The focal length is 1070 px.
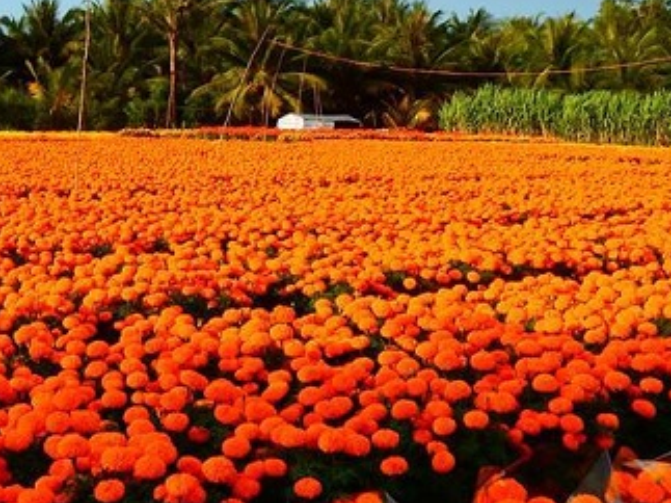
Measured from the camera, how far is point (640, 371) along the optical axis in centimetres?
387

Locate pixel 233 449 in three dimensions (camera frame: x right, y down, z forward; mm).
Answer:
(-267, 513, 2823)

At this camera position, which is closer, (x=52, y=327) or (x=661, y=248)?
(x=52, y=327)

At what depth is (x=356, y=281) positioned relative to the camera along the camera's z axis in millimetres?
5097

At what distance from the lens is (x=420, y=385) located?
11.0 ft

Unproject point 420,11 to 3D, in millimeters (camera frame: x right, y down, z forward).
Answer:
(3228, -9133, 40617)

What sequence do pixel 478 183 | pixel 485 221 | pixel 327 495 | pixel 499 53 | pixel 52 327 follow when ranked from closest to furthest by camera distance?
pixel 327 495, pixel 52 327, pixel 485 221, pixel 478 183, pixel 499 53

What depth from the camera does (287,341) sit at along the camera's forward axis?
3.80 m

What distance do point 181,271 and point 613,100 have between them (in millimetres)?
26843

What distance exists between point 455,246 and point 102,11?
34.9m

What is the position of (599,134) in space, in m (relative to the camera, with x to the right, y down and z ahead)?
(7.33, -3.32, 30.58)

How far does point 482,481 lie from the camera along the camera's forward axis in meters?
2.79

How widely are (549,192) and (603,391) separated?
6824 millimetres

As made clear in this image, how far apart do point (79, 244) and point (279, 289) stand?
1.46 metres

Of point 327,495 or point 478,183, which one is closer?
point 327,495

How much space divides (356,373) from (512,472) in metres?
0.59

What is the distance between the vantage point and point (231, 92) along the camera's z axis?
37.5 m

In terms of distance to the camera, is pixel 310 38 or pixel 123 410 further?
pixel 310 38

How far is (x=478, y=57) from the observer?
40867mm

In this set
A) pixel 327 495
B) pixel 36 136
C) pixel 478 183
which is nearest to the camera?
pixel 327 495

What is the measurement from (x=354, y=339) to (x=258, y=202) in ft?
15.5

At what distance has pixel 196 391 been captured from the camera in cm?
346

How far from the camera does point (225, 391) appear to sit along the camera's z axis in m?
3.21
